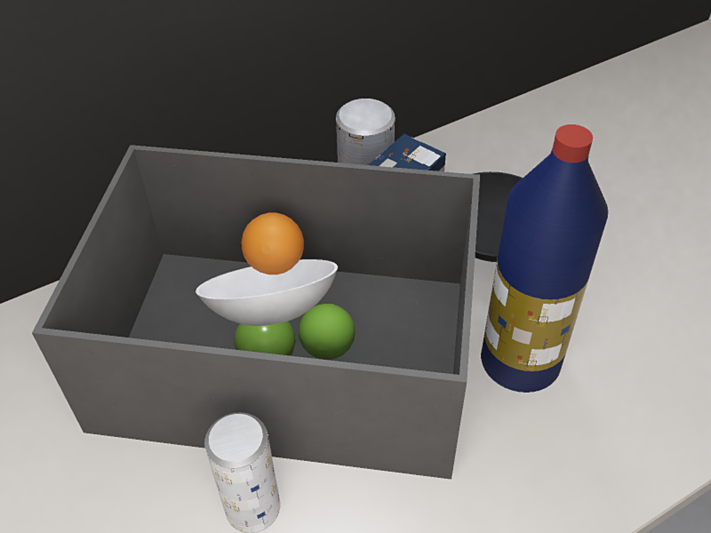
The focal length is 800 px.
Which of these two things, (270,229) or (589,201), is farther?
(270,229)

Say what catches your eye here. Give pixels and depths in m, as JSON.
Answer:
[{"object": "bottle", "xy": [544, 265], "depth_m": 0.703}, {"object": "can", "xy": [243, 471], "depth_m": 0.659}, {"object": "bowl", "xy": [268, 283], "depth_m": 0.880}]

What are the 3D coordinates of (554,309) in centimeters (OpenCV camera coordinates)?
(18.6, 4.0, 74.6)

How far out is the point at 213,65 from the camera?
1.263 m

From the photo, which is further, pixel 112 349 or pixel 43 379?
pixel 43 379

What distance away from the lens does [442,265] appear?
3.054 ft

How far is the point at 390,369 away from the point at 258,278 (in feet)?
0.866

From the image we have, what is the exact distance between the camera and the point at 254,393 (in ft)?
2.361

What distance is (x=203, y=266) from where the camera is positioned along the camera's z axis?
0.975 metres

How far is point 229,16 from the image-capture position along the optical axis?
1.221 metres

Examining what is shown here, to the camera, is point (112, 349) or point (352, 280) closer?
point (112, 349)

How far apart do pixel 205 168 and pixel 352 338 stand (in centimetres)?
24.5

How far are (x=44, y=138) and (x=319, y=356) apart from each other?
24.13 inches

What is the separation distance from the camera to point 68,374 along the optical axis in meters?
0.742

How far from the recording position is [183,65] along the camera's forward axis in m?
1.234

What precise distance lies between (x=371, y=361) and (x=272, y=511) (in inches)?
8.16

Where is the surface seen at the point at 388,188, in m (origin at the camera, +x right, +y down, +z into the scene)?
(0.036, -0.083, 0.854)

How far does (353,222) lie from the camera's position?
2.953 ft
